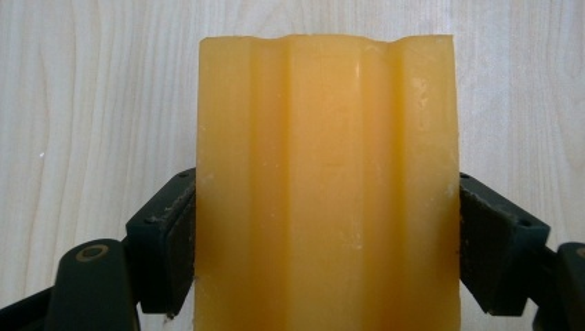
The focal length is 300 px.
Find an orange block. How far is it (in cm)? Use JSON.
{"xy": [324, 186], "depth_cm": 7.1}
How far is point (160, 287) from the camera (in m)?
0.068
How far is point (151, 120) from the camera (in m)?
0.171
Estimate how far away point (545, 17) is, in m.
0.166
